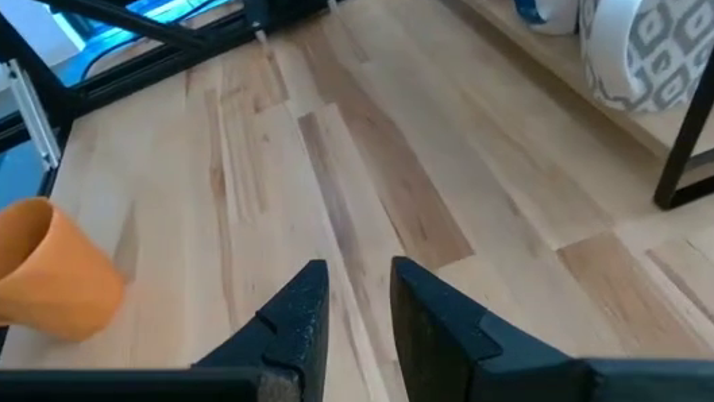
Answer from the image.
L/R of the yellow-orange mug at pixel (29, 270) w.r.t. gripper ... left
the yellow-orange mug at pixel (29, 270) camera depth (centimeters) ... 29.7
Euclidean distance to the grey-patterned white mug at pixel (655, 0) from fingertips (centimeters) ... 21.8
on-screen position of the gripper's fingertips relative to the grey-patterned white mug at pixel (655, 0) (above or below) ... below
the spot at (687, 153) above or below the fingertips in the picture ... above
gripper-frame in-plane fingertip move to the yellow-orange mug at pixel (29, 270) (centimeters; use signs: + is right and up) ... (-20.8, -9.3)
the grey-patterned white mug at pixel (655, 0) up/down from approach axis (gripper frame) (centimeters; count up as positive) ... 7.3
